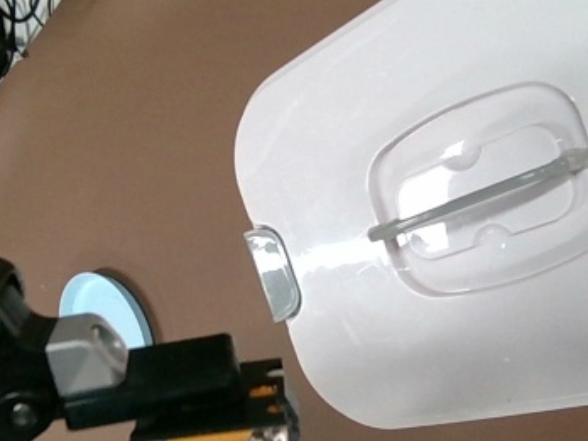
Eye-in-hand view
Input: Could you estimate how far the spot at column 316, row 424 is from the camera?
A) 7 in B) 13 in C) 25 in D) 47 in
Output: C
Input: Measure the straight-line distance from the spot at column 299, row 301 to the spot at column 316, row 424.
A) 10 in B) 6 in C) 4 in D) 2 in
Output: A
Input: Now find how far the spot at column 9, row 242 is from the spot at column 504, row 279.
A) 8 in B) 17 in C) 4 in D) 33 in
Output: D
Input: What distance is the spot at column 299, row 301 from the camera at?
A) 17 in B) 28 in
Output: A
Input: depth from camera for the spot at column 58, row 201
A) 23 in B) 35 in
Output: B
